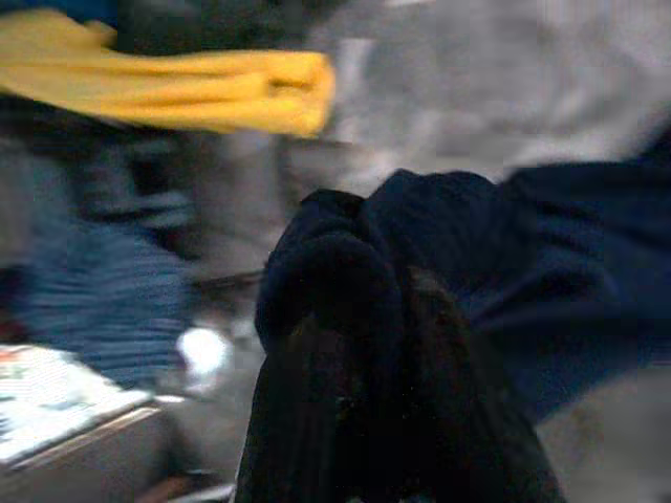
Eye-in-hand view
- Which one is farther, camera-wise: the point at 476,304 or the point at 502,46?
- The point at 502,46.
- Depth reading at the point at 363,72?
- 99.4 cm.
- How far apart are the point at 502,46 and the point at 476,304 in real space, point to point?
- 79.7 cm.
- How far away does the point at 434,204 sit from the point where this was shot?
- 12.1 cm.
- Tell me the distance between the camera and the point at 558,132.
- 73.0 cm.
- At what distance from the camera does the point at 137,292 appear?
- 67.2 cm.
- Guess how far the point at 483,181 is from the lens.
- 14.1 cm.
